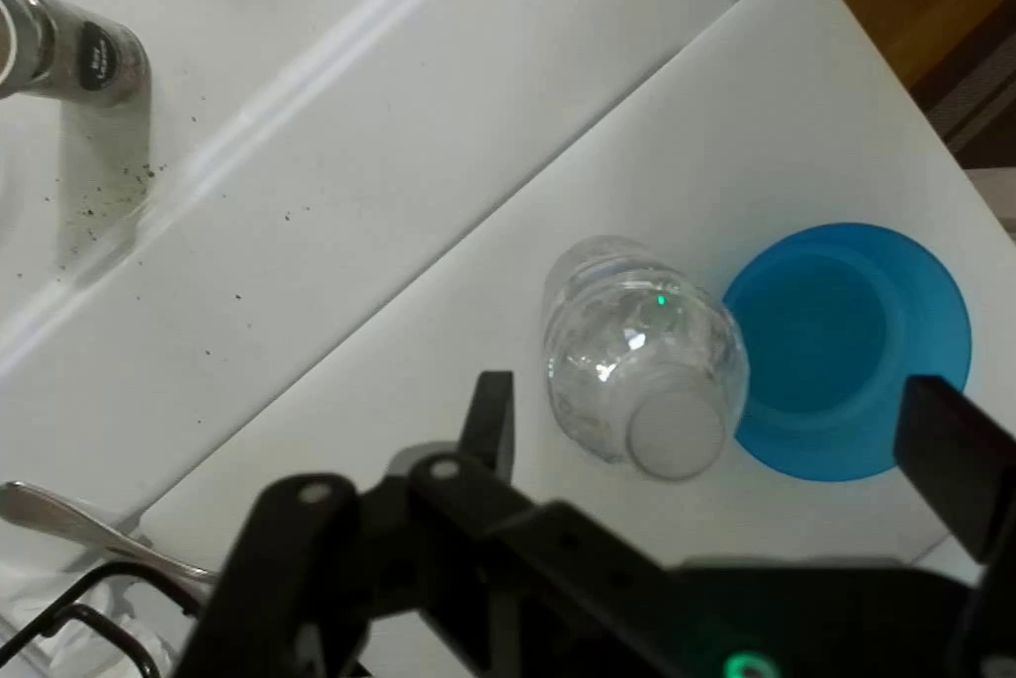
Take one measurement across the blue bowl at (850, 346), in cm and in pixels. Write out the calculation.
Real size ~ 12.2 cm
Edge pixels: (839, 224), (862, 478)
Size in the image = sqrt((862 - 839)**2 + (478 - 224)**2) = 255 px
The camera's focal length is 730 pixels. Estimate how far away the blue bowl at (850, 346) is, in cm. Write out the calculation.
Distance from the camera = focal length * real size / size in the image = 730 * 12.2 / 255 = 34.9 cm
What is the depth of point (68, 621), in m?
0.35
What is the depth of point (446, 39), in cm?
34.9
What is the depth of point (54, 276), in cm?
38.0
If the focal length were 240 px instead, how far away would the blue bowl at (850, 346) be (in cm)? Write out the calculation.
Distance from the camera = focal length * real size / size in the image = 240 * 12.2 / 255 = 11.5 cm
